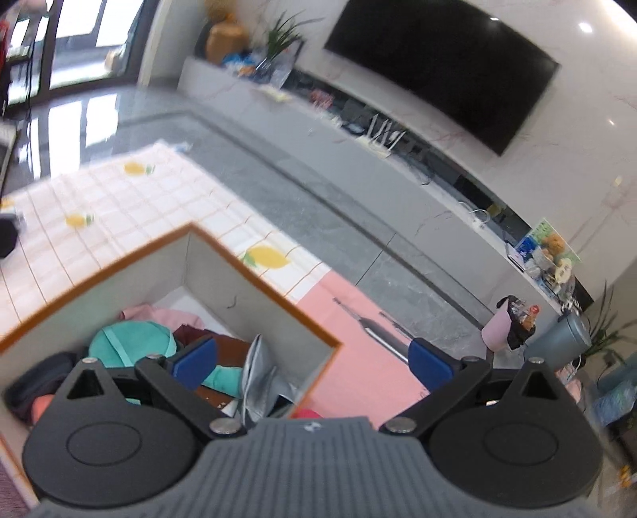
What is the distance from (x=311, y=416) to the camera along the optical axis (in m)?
0.219

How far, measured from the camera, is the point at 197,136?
148.2cm

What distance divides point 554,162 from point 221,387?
1.783m

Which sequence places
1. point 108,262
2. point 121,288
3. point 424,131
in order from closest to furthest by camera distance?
point 121,288
point 108,262
point 424,131

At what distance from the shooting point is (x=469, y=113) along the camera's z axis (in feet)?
4.008

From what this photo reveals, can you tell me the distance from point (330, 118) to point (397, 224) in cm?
72.2

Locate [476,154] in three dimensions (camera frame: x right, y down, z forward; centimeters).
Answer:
(89.0, -62.2, 138.6)

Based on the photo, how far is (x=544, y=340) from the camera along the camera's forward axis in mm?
1248

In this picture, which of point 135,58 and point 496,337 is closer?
point 496,337

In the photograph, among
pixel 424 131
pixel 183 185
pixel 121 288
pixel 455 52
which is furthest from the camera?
pixel 424 131

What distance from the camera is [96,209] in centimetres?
38.6

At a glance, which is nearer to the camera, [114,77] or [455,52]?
[455,52]

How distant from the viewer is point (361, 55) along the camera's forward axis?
1336mm

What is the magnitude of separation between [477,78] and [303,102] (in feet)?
3.370

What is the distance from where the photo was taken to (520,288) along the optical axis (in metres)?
1.331

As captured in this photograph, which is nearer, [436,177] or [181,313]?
[181,313]

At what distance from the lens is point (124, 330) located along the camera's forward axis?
26.6 centimetres

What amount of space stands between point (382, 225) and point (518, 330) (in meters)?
0.891

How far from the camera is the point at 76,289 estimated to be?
0.642 feet

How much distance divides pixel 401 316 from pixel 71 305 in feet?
3.677

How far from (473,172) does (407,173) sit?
40.3 centimetres

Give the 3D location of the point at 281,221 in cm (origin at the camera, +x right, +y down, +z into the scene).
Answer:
(-13.7, -19.5, 124.6)

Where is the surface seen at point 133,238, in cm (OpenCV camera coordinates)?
(-26.7, -4.3, 38.5)
